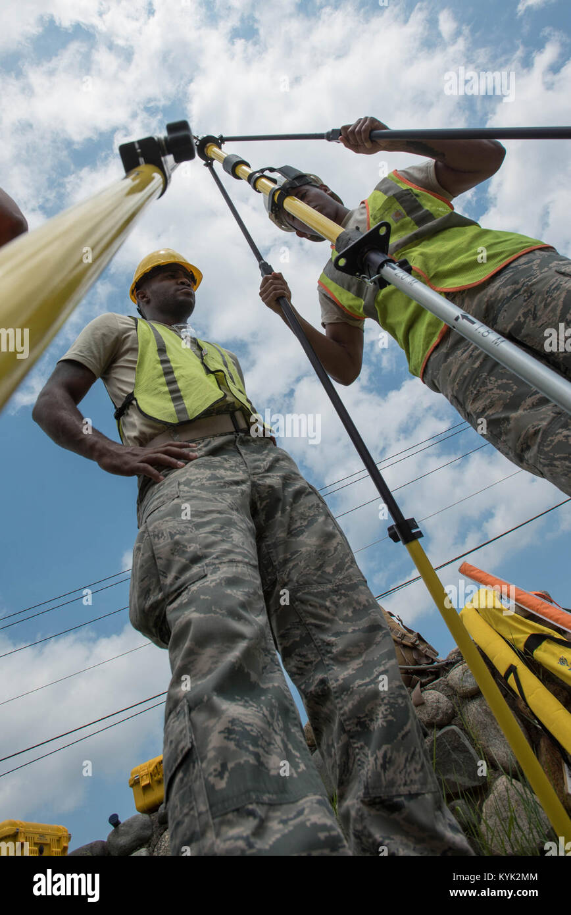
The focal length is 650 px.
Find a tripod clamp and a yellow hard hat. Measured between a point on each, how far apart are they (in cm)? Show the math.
Tripod clamp: pixel (367, 253), depth ≈ 136.9 cm
Yellow hard hat: pixel (160, 261), depth ≈ 247.3 cm
Gap across the image ≈ 71.9 cm
Depth gap = 247.3 − 136.9 = 110.4 cm
Total distance = √(gap across the image² + depth gap²) = √(71.9² + 110.4²) = 131.7 cm
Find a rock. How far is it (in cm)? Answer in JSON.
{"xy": [514, 820], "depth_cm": 192.4}
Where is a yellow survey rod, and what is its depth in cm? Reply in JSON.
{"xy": [288, 201], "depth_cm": 173.1}
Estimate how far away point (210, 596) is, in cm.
123.4
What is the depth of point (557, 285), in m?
1.54
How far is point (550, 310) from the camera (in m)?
1.53
